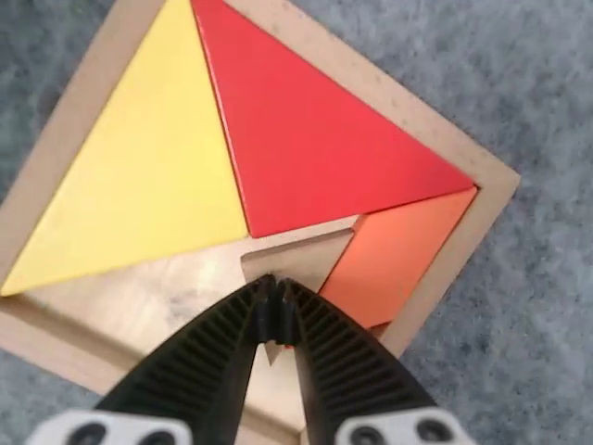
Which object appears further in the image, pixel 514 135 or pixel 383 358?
pixel 514 135

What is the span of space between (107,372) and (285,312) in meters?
0.07

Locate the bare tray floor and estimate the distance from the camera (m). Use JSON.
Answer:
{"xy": [140, 297], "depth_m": 0.131}

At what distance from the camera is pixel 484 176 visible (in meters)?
0.14

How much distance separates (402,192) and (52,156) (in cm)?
10.3

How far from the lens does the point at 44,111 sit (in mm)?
121

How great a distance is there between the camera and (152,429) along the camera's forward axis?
7.2 cm

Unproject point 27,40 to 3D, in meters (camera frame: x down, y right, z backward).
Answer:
(-0.050, -0.074, -0.118)

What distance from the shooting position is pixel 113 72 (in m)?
0.12

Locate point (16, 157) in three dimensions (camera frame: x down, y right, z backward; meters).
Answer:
(-0.017, -0.079, -0.121)

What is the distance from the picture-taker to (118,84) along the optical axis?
0.12 m

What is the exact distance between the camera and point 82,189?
121mm

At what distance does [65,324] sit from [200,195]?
0.06m

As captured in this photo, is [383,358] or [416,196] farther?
[416,196]

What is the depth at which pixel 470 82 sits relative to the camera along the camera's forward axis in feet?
0.45

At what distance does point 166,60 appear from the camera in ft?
0.39

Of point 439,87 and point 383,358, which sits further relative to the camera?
point 439,87

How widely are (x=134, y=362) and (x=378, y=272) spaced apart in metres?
0.08
